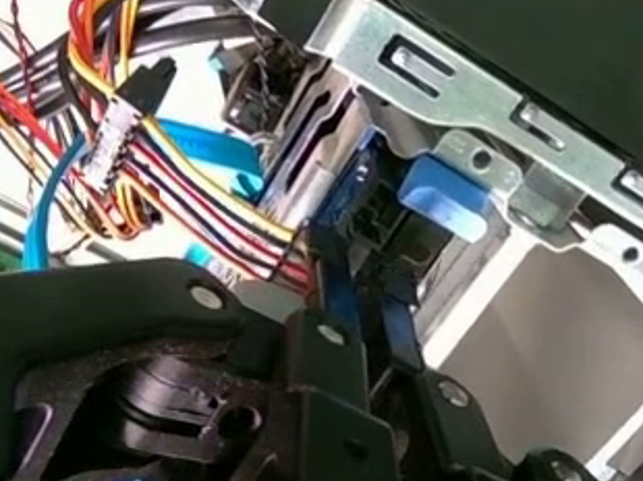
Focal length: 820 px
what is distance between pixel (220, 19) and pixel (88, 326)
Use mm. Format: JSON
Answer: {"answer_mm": 153}
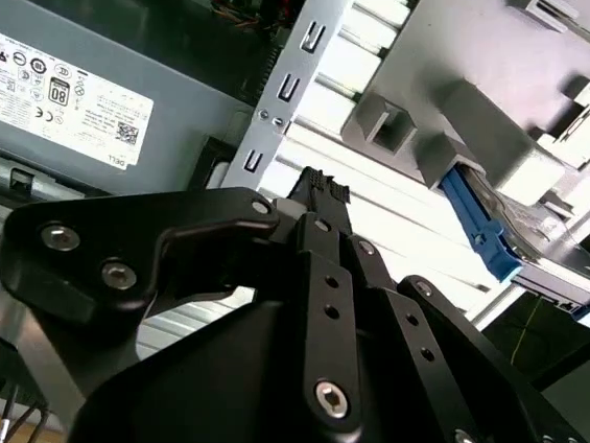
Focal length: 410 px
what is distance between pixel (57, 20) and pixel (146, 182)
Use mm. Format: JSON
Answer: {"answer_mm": 81}
